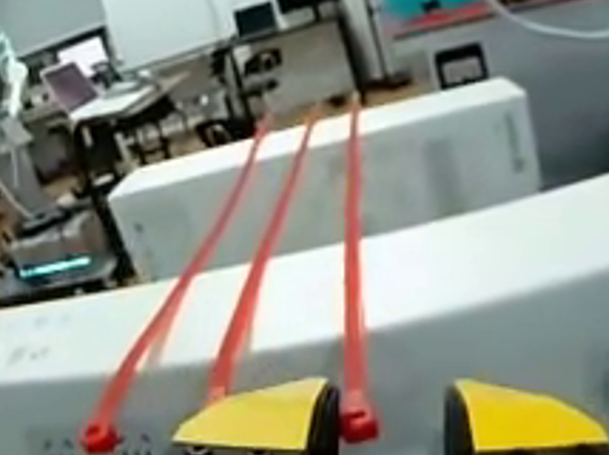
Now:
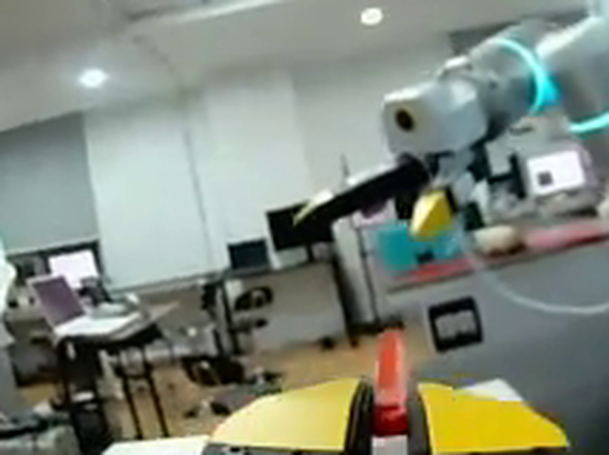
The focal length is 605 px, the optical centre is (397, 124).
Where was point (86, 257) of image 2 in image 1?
[95, 43]
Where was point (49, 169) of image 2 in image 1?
out of view
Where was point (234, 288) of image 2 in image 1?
[243, 53]
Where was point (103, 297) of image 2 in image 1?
[115, 78]
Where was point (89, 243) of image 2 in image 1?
[96, 29]
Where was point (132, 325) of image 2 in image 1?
[144, 99]
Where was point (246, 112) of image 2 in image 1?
out of view
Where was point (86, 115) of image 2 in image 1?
out of view
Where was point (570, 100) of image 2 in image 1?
out of view
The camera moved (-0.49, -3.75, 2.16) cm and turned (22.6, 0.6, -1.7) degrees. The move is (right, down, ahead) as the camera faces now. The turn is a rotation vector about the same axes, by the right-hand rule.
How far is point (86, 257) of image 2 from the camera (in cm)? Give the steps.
Same point in image 1: (95, 43)
Lens distortion: too large to triangulate
Depth by eye ≈ 500.9 cm
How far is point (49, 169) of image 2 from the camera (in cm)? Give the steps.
Same point in image 1: out of view, so can't triangulate
Depth by eye ≈ 512.4 cm
